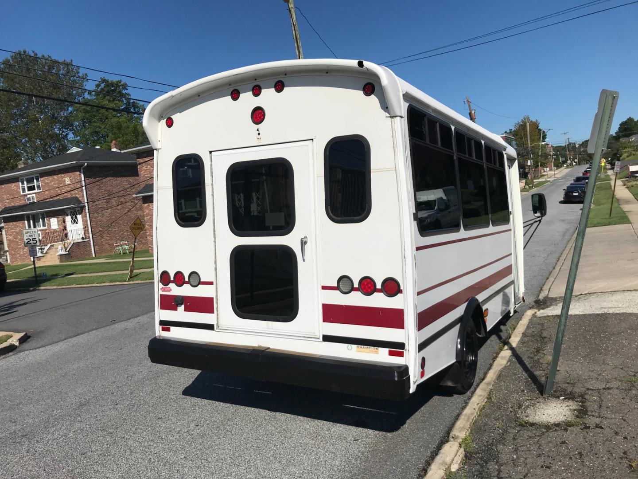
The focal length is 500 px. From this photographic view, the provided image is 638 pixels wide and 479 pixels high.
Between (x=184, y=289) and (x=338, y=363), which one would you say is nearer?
(x=338, y=363)

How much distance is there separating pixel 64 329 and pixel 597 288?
10088 millimetres

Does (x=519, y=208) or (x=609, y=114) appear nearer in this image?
(x=609, y=114)

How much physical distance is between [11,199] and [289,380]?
42.2m

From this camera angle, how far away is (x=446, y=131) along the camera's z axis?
4.53m

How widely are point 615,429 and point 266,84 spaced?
3.95 m

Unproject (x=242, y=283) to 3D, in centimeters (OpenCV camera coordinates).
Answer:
(-67, 39, 437)

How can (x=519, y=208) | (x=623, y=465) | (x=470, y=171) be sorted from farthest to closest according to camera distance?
1. (x=519, y=208)
2. (x=470, y=171)
3. (x=623, y=465)

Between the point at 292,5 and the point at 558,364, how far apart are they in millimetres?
12696

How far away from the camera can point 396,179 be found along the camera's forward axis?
3.62 meters

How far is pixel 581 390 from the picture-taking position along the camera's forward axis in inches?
185

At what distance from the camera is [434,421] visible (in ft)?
14.6

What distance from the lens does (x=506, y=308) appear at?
682 cm

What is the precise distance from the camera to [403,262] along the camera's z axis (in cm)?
359

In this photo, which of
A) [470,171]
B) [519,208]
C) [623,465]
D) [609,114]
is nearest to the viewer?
[623,465]

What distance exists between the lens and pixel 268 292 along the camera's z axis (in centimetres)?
425

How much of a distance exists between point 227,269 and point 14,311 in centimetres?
1156

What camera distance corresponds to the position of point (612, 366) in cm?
527

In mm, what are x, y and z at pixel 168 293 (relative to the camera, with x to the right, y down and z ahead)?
(-1428, 514, 4719)

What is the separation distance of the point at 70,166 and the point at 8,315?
23905 millimetres

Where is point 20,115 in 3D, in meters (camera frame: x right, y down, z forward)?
(-35.79, -14.89, 59.72)

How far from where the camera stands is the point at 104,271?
883 inches

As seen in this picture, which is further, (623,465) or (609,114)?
(609,114)
